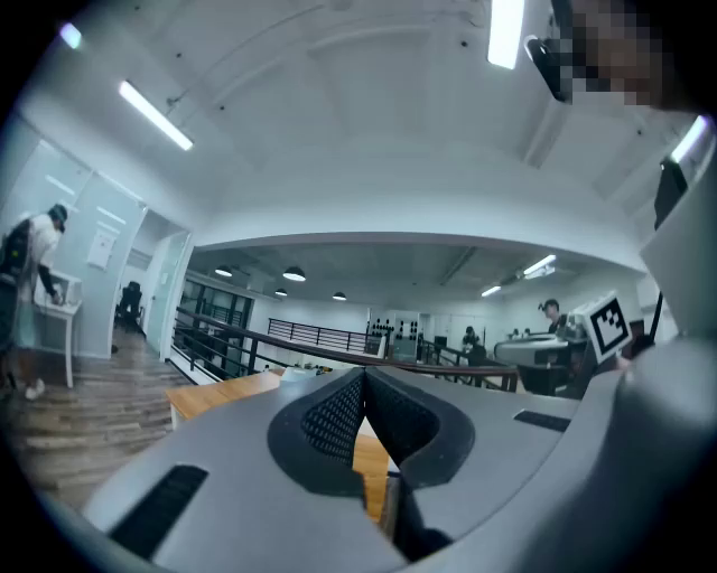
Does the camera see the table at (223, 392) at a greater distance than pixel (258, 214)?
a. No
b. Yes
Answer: a
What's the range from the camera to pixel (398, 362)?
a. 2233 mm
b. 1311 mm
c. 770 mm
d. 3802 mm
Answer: b
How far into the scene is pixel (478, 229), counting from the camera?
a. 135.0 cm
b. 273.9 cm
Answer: a
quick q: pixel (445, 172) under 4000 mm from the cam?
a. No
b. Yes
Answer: b
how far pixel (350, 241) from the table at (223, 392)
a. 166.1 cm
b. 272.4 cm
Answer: a
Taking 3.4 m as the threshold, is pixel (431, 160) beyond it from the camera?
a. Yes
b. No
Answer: b
